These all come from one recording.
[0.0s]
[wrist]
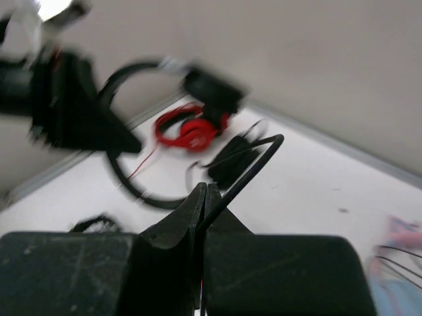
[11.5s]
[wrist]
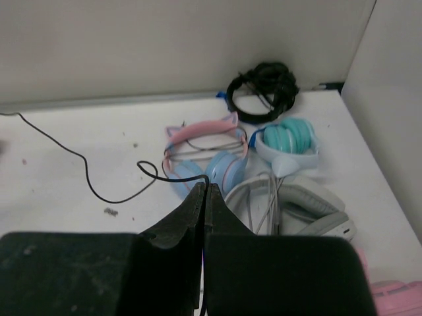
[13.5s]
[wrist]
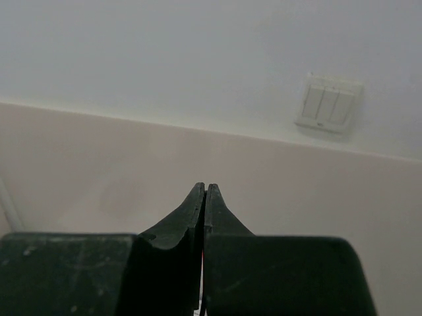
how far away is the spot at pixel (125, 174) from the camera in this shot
Looks like 62.2 cm.

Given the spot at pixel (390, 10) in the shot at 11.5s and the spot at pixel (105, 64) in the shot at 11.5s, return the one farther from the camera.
Farther: the spot at pixel (105, 64) in the shot at 11.5s

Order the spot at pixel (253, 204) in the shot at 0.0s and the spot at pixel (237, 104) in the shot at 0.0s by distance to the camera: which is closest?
The nearer one is the spot at pixel (237, 104) in the shot at 0.0s.

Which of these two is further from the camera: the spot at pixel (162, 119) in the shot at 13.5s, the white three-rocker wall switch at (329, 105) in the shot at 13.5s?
Probably the spot at pixel (162, 119) in the shot at 13.5s.

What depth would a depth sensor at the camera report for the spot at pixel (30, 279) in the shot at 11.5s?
Around 3.0 cm.

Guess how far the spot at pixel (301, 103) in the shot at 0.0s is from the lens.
Around 68.4 cm.

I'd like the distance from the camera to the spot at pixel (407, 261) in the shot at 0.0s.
That's 43.2 cm.

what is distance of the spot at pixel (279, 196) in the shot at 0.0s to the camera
Roughly 54.9 cm from the viewpoint.

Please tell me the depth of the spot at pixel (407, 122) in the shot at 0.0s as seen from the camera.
It's roughly 51.7 cm from the lens.

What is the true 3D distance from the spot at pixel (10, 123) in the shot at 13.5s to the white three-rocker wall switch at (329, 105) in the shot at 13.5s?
They're about 78.0 cm apart.

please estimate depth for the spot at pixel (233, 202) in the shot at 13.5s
Roughly 55.6 cm from the viewpoint.

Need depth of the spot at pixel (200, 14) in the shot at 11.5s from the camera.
It's about 56.0 cm away.

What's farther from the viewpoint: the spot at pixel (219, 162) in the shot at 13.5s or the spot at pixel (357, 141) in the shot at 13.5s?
The more distant is the spot at pixel (219, 162) in the shot at 13.5s.

